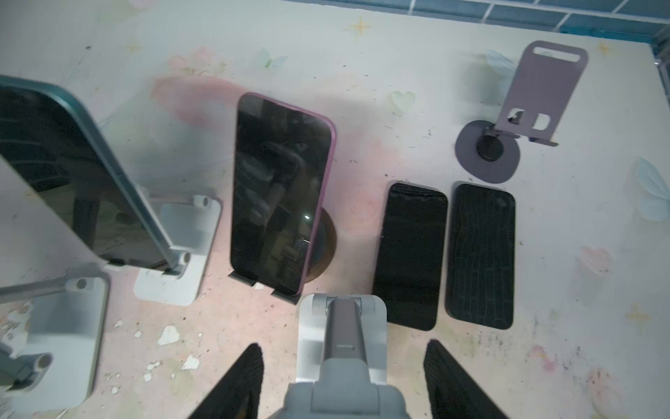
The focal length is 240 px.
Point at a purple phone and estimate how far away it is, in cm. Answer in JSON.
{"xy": [284, 137], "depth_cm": 16.6}
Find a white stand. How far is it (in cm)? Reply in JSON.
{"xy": [189, 223], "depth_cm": 26.9}
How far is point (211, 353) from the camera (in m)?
0.24
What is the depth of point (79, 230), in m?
0.19
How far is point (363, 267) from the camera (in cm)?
26.9
